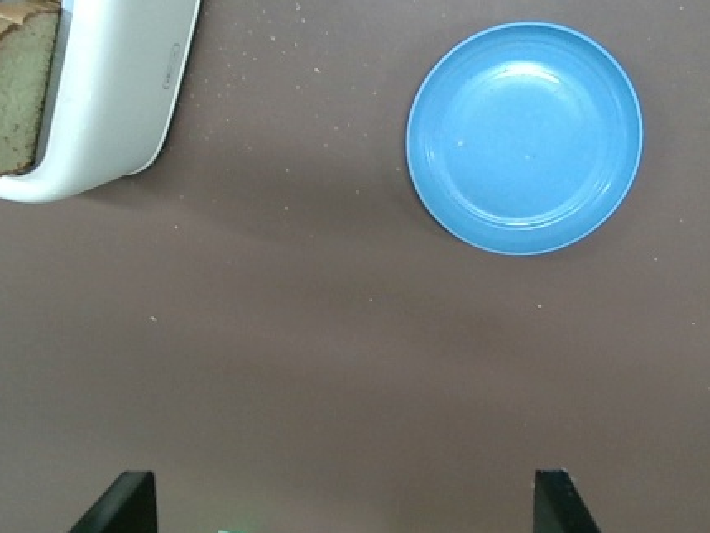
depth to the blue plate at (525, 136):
55 cm
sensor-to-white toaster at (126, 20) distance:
43 cm
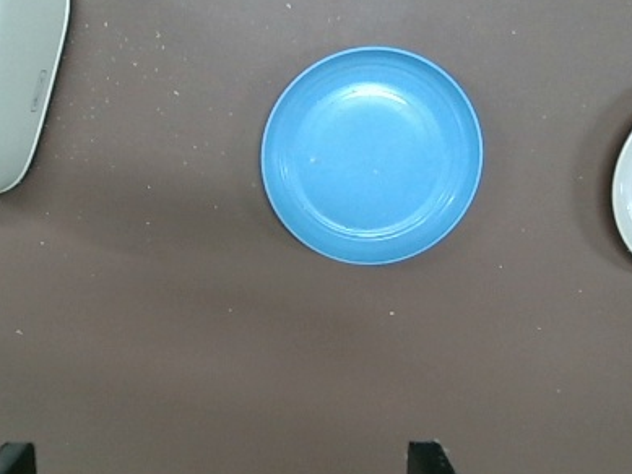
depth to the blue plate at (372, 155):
59 cm
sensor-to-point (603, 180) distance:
61 cm
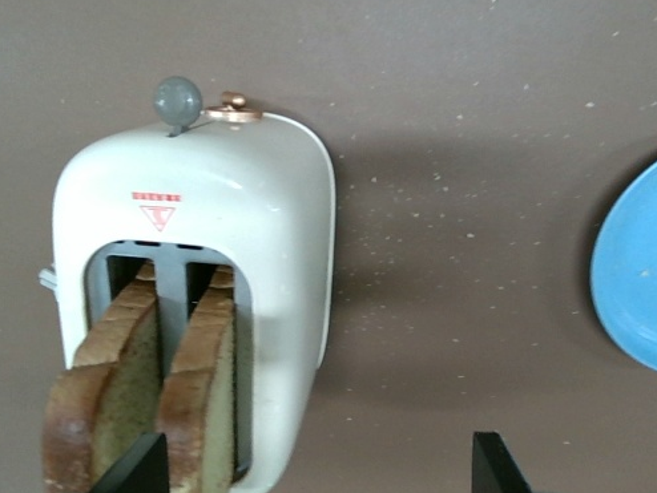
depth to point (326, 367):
45 cm
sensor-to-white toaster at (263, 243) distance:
25 cm
